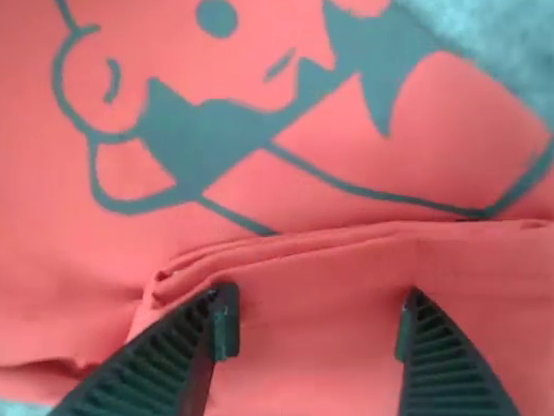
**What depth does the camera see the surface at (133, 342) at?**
approximately 10.0 centimetres

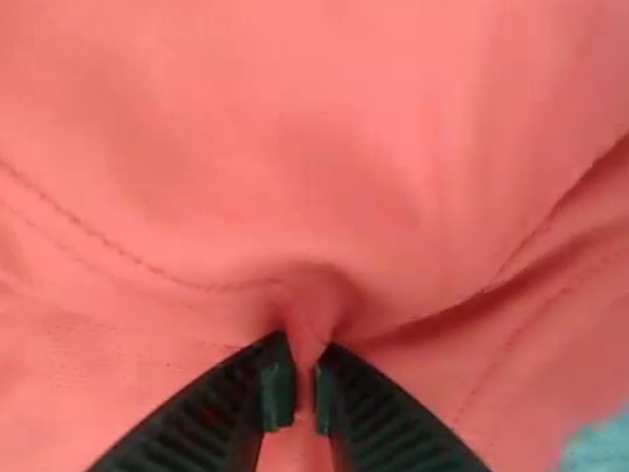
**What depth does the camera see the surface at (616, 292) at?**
approximately 11.4 centimetres

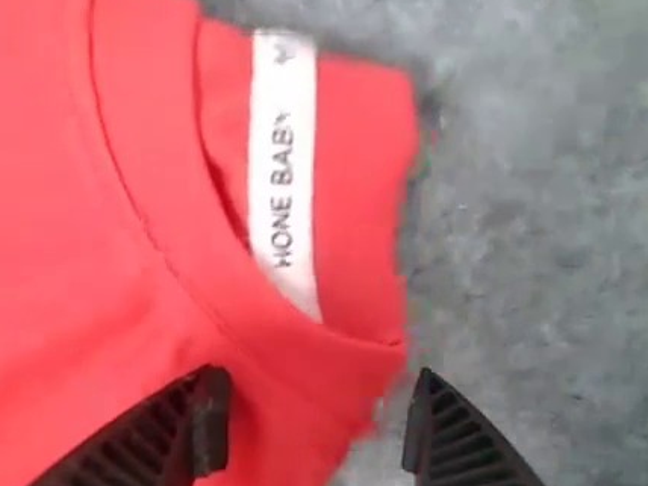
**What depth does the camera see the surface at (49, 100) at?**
approximately 12.3 centimetres

